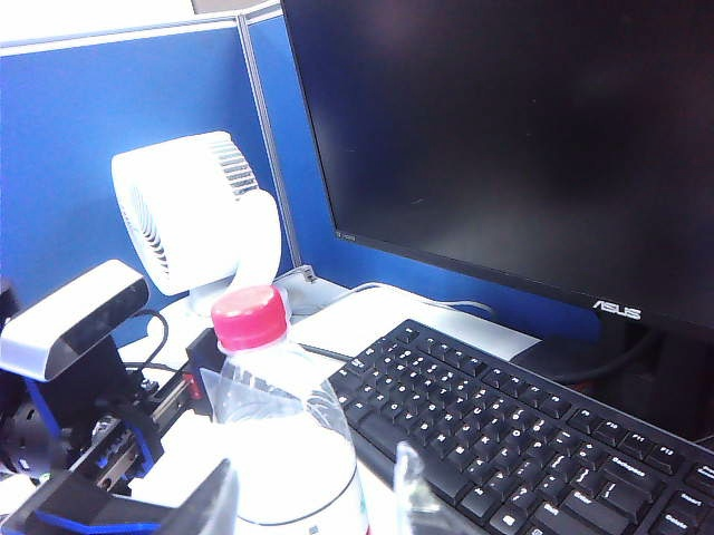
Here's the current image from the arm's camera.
Q1. how far forward must the claw go to be level with the bottle
A rough figure will do.
A1. 9 centimeters

Q2. what depth is the keyboard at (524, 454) at
A rough figure will do.
A2. 37 centimeters

Q3. how far ahead of the gripper tips is the red cap along its axis
A rough figure will do.
A3. 12 centimeters

Q4. Relative to my gripper, is the keyboard on the left or the right?
A4. right

Q5. Which way should the end effector shift to line up with the red cap, left or right?
A5. left

